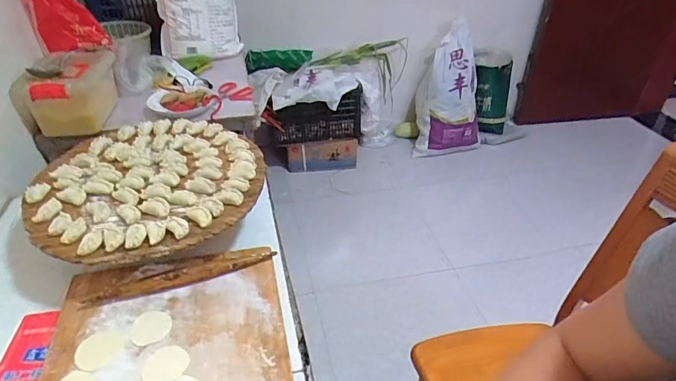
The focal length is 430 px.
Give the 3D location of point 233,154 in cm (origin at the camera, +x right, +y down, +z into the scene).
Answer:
(-23.6, -8.2, 96.9)

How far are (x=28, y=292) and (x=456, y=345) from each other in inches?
35.51

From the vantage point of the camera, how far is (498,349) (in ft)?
3.336

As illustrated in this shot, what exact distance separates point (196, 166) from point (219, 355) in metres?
0.418

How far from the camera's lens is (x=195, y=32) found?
170.0cm

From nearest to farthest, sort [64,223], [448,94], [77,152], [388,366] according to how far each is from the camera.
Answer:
[64,223] → [77,152] → [388,366] → [448,94]

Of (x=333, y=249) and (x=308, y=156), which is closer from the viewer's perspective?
(x=333, y=249)

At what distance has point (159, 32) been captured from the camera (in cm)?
171.0

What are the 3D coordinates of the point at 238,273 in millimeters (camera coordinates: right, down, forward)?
(-189, 156, 813)

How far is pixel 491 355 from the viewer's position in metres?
1.007

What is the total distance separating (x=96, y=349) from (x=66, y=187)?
351 mm

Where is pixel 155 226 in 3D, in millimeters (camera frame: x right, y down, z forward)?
(-322, 63, 761)

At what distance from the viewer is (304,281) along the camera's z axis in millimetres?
1679

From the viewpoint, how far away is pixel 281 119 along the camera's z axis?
89.81 inches

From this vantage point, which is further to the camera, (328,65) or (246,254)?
(328,65)

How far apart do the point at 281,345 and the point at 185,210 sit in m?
0.311

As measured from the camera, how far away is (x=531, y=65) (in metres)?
2.229

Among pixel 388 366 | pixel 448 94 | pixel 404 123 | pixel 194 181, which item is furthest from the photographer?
pixel 404 123

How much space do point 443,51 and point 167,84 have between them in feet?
4.227

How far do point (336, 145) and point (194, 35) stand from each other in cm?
93.0

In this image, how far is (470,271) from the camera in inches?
70.09

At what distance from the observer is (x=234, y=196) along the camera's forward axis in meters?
0.840

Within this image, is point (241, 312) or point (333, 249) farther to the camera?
point (333, 249)
